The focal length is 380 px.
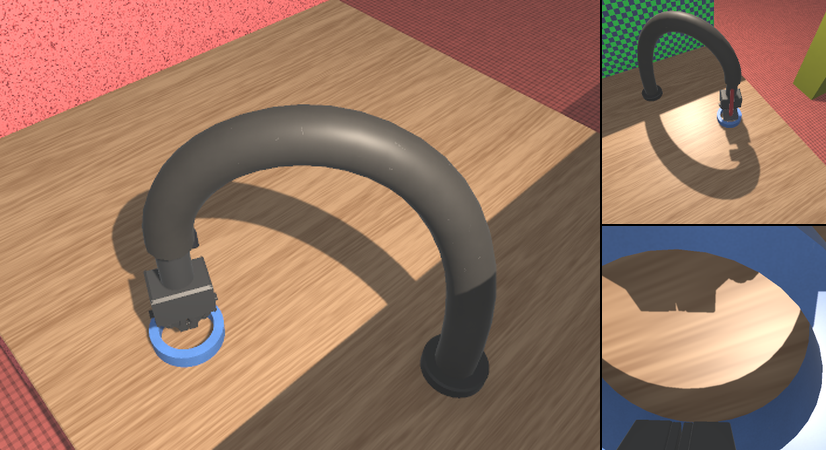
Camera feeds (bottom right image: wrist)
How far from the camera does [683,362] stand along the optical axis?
0.435ft

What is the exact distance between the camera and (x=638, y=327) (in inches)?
4.98

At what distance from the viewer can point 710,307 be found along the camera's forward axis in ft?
0.396

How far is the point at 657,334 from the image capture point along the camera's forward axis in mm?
127

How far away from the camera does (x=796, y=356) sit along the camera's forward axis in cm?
12.8

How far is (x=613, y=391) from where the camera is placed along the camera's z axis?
0.140 metres

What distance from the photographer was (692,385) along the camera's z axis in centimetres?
13.7

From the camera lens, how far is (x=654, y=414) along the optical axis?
145 mm

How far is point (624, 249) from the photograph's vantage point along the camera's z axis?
8.8 centimetres
